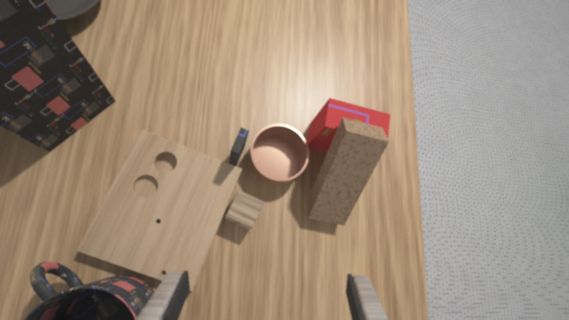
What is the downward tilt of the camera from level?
~71 deg
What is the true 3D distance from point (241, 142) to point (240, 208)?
~3 in
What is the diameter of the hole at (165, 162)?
~1 in
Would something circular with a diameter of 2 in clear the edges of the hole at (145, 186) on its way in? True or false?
False
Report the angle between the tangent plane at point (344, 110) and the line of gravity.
~90 deg
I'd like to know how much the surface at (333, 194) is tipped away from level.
~50 deg
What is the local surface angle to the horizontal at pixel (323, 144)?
~90 deg
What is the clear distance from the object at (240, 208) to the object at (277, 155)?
~1 in
